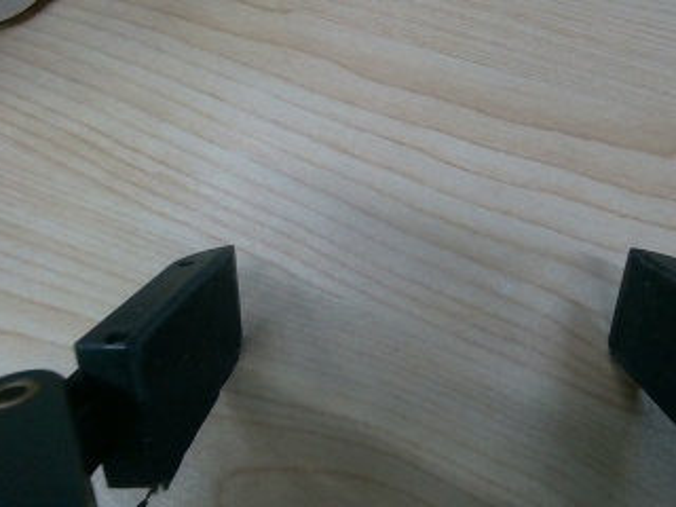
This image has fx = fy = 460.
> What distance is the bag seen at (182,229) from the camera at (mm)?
The camera can't see the bag from here.
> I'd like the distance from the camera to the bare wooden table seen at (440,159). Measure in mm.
about 122 millimetres
